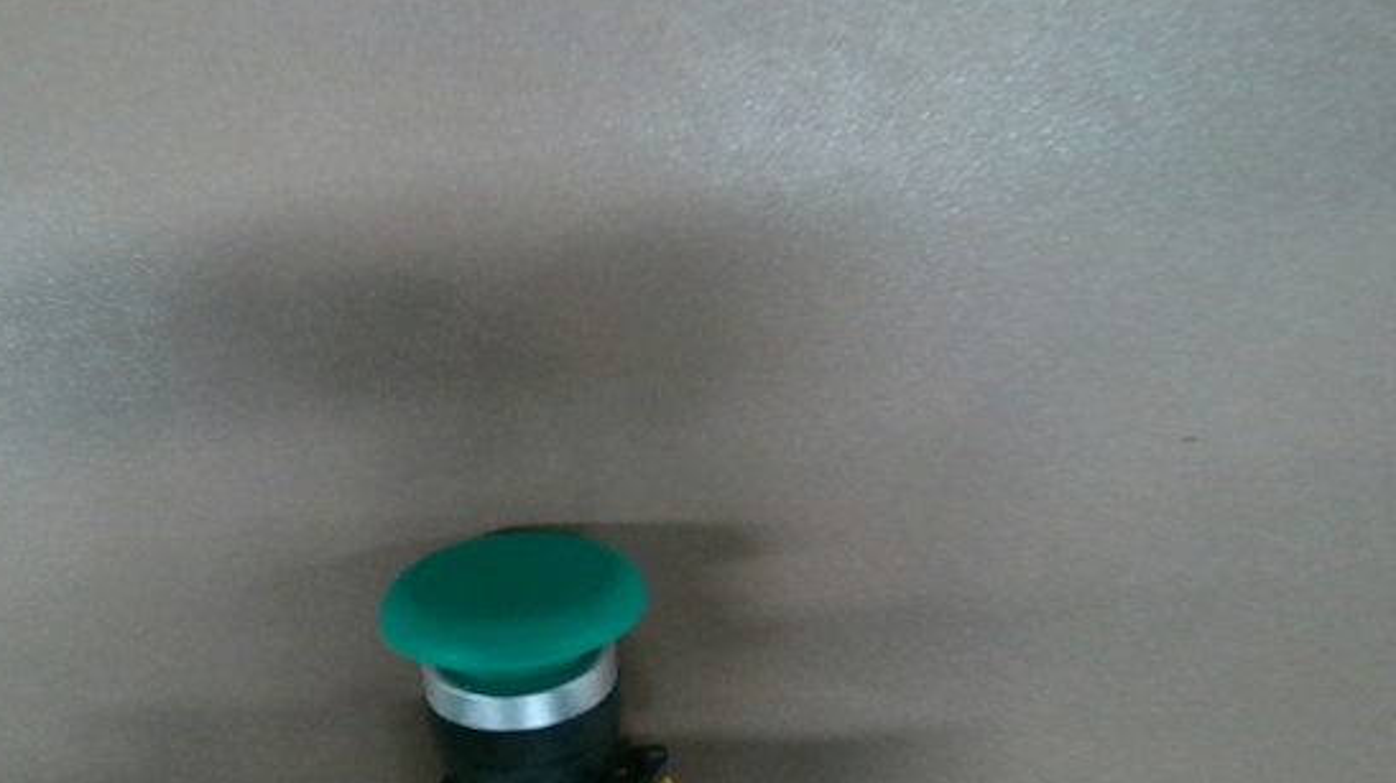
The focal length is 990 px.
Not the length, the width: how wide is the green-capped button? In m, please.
Approximately 0.038 m.

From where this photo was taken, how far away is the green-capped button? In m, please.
Approximately 0.141 m.

